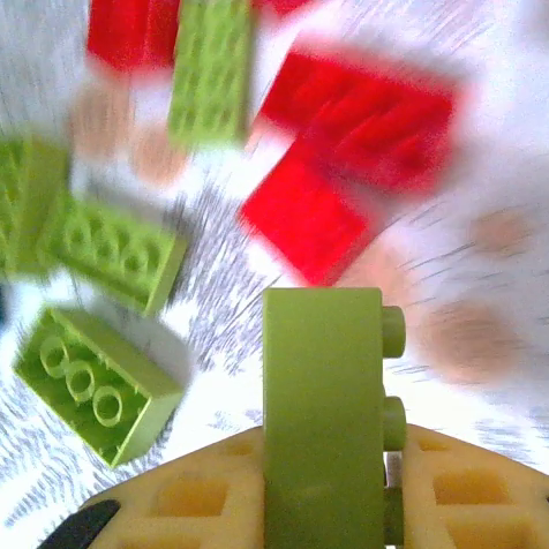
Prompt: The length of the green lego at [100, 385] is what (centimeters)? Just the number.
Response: 6.6

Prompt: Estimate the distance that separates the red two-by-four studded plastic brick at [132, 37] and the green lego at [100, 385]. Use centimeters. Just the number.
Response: 13.8

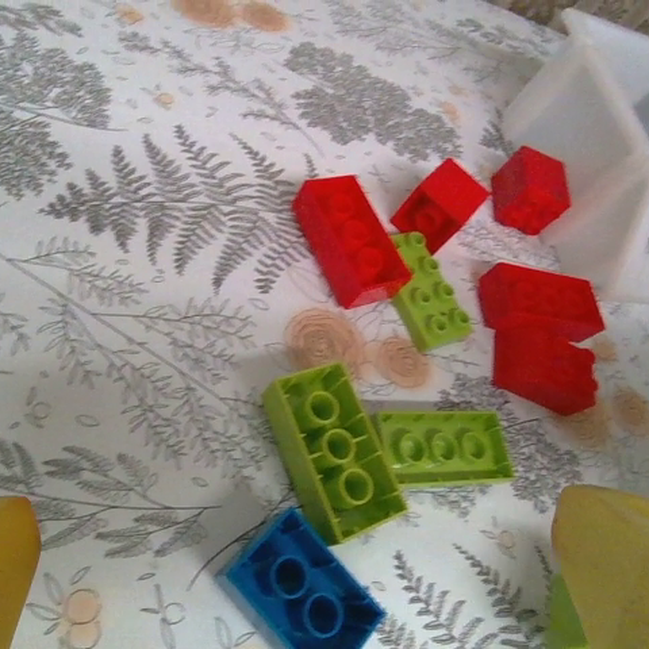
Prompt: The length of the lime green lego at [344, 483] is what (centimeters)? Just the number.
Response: 6.3

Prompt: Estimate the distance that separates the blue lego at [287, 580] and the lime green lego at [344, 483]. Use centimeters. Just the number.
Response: 4.2

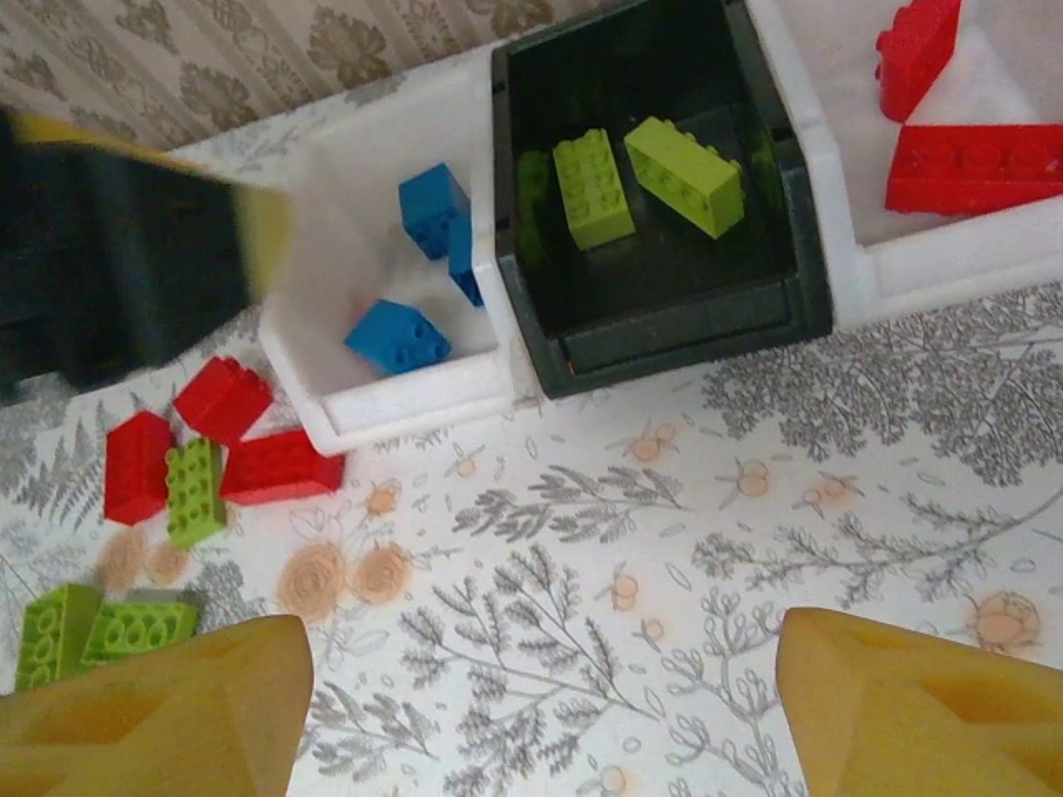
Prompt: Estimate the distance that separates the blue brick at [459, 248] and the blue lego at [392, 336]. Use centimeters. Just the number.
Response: 5.7

